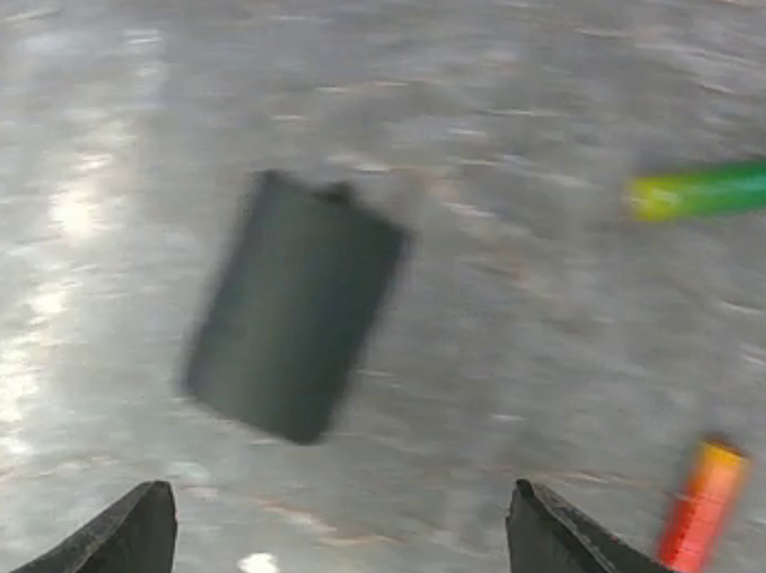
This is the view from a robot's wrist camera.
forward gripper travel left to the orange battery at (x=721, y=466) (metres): 0.034
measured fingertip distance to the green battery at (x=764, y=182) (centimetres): 12.0
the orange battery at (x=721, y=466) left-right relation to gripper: right
